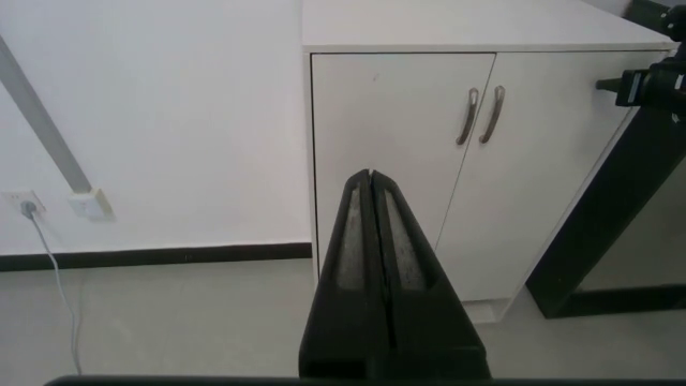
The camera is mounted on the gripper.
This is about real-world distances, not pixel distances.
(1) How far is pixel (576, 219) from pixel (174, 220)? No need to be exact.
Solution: 99 centimeters or so.
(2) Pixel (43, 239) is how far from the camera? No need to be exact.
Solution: I'd estimate 91 centimeters.
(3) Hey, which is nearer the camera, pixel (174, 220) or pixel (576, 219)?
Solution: Looks like pixel (576, 219).
